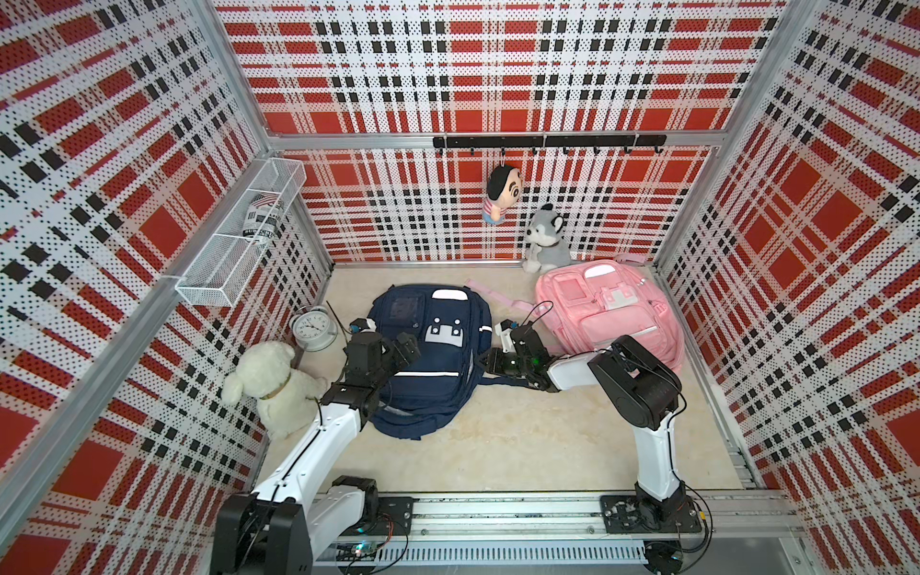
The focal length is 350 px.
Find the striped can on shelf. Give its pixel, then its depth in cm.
(263, 213), 76.6 cm
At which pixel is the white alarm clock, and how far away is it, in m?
(315, 328), 1.019 m
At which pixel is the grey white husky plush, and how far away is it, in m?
(546, 251), 1.128 m
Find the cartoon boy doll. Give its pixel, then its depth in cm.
(504, 182), 91.9 cm
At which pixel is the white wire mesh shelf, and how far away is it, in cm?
(219, 274), 69.7 cm
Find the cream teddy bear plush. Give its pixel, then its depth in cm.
(264, 374), 77.2 cm
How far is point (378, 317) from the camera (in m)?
1.043
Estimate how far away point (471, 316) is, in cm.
104.7
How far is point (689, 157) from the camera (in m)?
0.980
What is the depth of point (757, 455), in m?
0.857
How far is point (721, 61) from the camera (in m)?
0.796
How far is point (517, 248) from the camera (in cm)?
127.8
